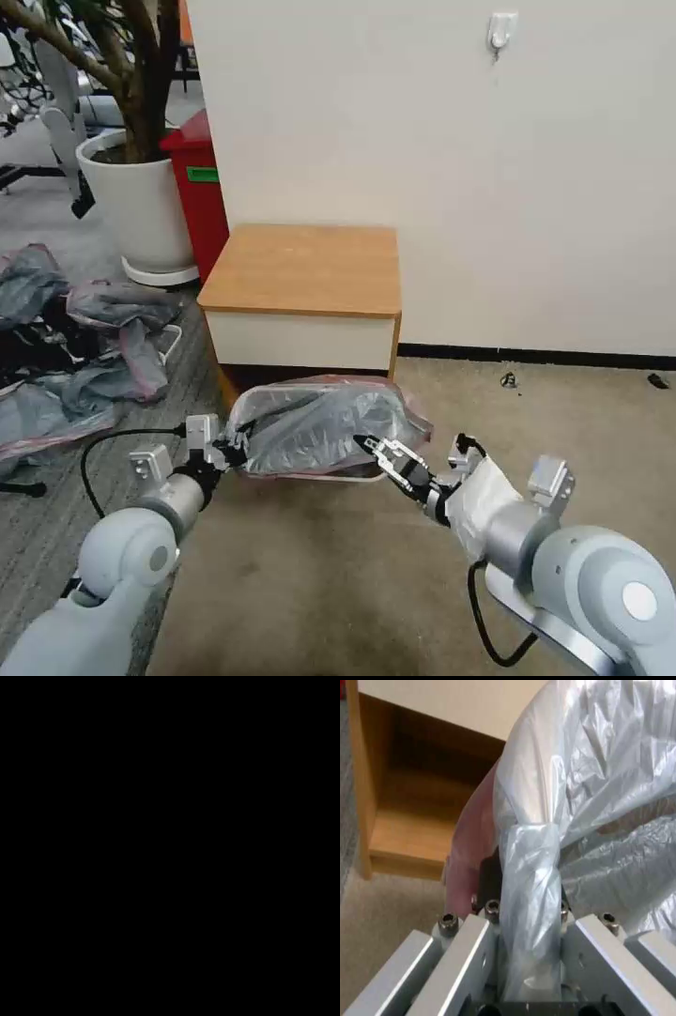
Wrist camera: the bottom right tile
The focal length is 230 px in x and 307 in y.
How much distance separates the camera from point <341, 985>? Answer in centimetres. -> Roughly 32 centimetres.
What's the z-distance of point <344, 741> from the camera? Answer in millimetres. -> The camera is 542 millimetres from point <344, 741>.
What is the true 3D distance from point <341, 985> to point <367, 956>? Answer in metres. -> Roughly 0.04 metres.
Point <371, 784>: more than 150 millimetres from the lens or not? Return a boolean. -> True
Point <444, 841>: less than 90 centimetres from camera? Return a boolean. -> True
